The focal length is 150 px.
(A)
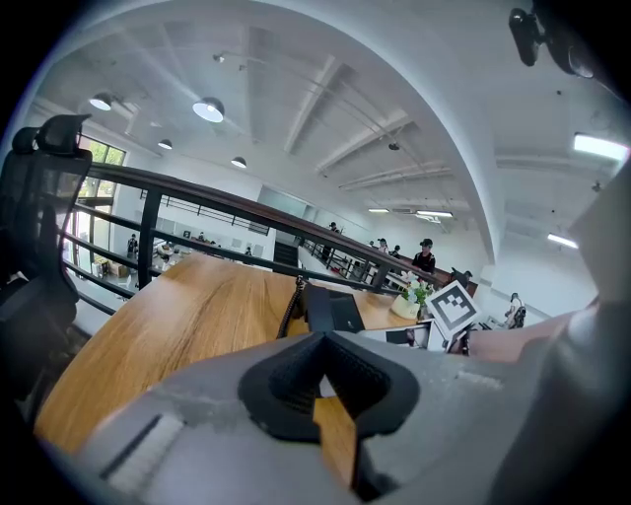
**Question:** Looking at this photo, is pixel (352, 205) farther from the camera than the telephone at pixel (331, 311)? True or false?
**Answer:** True.

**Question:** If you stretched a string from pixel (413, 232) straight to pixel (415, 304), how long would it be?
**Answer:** 5.78 metres.

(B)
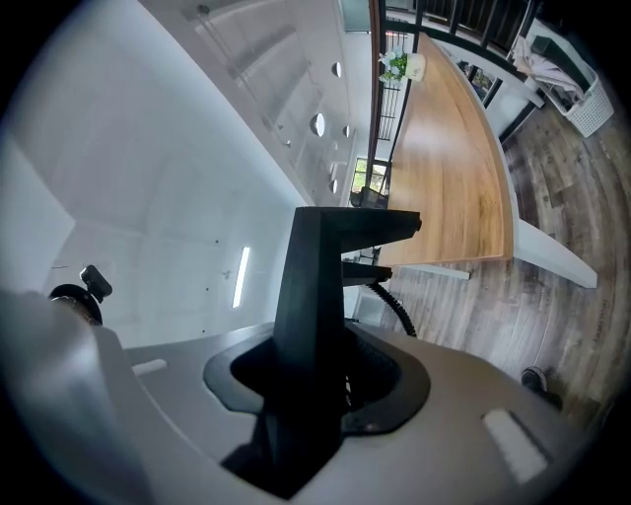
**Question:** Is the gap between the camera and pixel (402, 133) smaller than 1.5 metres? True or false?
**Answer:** True.

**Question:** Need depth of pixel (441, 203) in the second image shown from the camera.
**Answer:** 0.31 metres.

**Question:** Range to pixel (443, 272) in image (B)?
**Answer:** 0.94 metres.

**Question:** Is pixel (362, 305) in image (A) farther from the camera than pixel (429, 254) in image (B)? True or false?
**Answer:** True.

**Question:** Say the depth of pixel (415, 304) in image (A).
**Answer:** 0.56 metres.

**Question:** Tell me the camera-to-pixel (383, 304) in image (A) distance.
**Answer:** 0.65 metres.

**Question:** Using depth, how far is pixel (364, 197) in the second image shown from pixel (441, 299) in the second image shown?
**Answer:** 1.53 metres.

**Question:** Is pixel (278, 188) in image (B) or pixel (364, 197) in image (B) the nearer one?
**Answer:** Pixel (364, 197) in image (B).

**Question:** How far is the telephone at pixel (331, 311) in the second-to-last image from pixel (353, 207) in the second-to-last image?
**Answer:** 6.68 metres.

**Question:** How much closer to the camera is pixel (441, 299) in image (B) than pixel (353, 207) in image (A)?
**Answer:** 5.16 metres.

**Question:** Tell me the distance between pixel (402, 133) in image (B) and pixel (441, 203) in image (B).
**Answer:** 0.89 metres.

